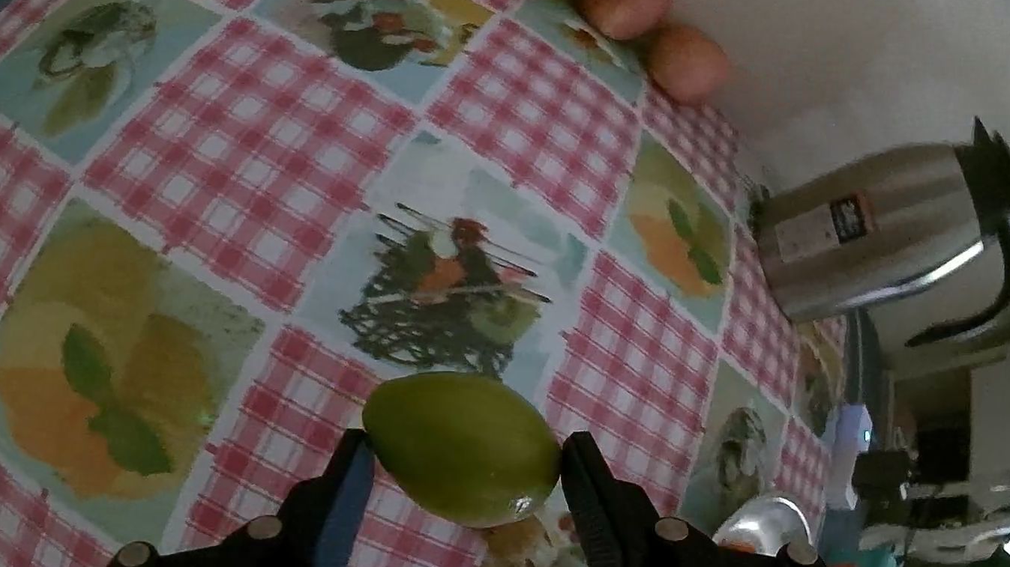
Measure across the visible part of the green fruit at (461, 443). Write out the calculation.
Actual size ~ 3.7 cm
Endpoints: (408, 497), (514, 391)
Size in the image = sqrt((514 - 408)**2 + (497 - 391)**2) = 150 px
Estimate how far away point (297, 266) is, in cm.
18.3
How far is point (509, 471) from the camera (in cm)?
10.2
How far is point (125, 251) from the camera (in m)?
0.15
